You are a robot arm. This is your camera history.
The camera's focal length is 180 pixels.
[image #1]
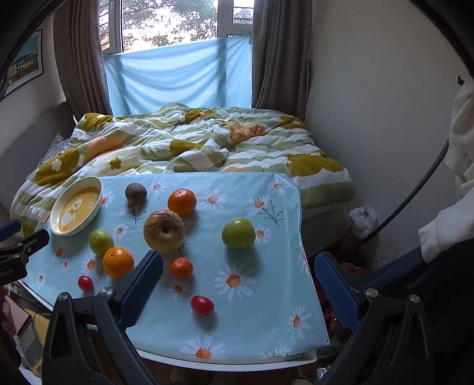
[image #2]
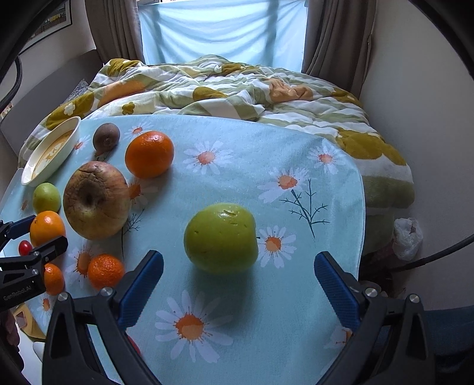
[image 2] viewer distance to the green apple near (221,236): 11cm
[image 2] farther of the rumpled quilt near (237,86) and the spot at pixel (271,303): the rumpled quilt near (237,86)
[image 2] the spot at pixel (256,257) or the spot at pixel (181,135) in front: the spot at pixel (256,257)
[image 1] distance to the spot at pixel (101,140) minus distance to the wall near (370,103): 19cm
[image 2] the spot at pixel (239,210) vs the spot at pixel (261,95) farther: the spot at pixel (261,95)
